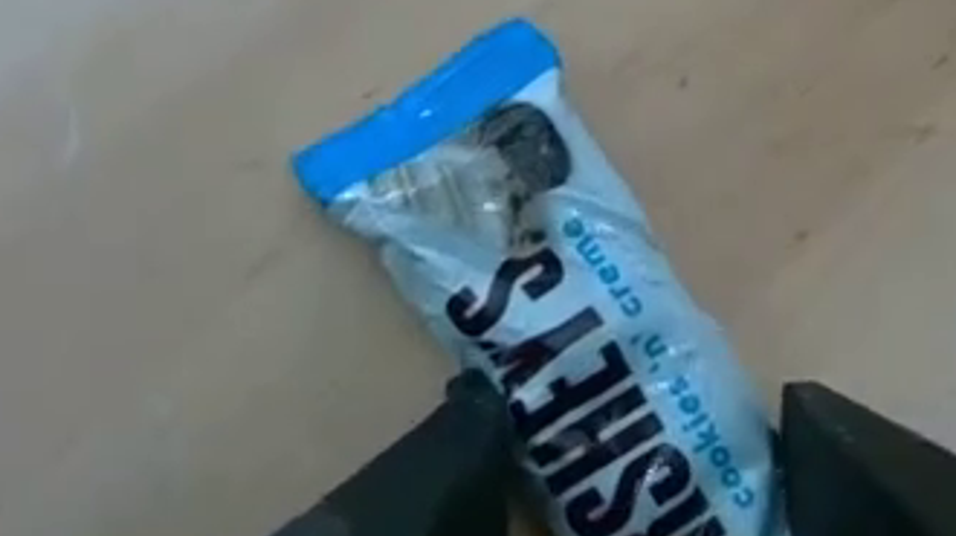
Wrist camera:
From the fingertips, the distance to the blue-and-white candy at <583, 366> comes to 1.6 cm.
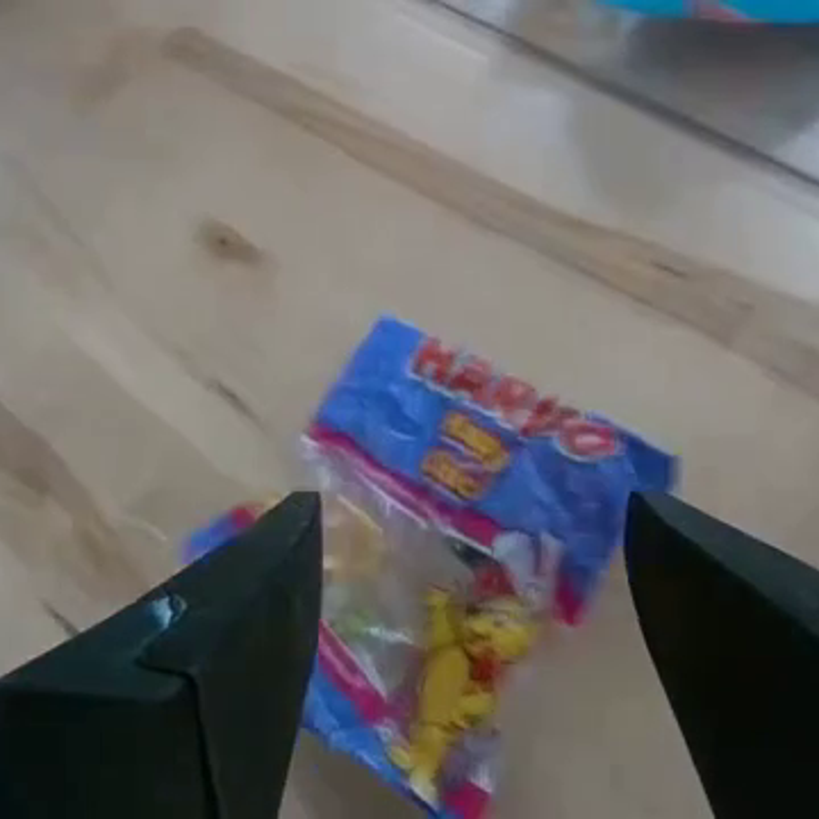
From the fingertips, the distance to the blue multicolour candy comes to 2.1 cm.
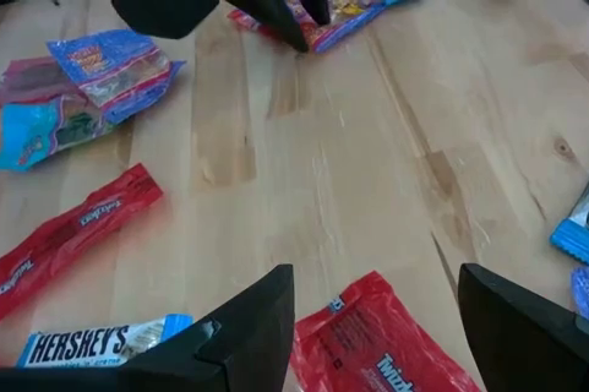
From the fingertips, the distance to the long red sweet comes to 21.0 cm.
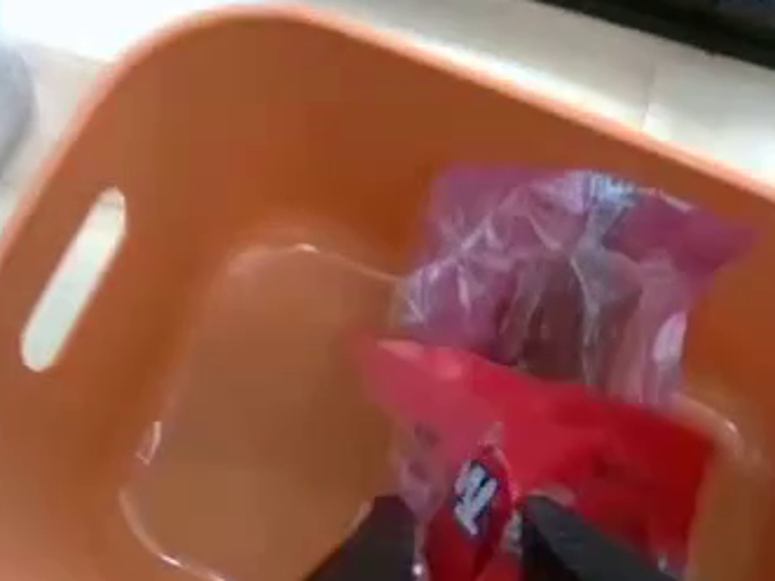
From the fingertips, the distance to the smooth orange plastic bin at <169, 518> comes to 7.9 cm.
